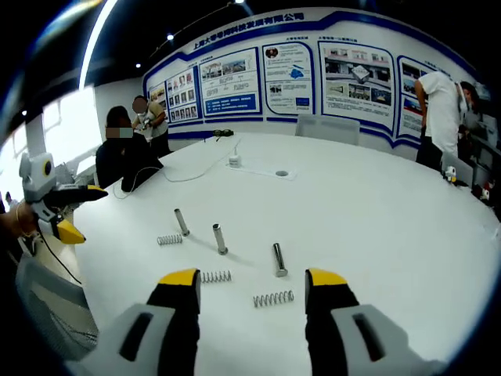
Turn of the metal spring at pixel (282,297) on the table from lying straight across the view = 3°
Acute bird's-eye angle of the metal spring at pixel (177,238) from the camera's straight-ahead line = 79°
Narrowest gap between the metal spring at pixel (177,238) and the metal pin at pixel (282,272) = 169 mm
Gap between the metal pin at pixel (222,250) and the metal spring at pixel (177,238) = 81 mm
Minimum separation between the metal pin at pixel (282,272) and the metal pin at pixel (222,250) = 74 mm
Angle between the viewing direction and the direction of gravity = 61°
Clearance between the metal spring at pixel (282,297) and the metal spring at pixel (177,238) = 173 mm
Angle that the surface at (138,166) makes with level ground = 70°
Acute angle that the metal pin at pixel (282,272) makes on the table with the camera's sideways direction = 89°
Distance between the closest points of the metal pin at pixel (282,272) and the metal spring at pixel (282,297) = 28 mm
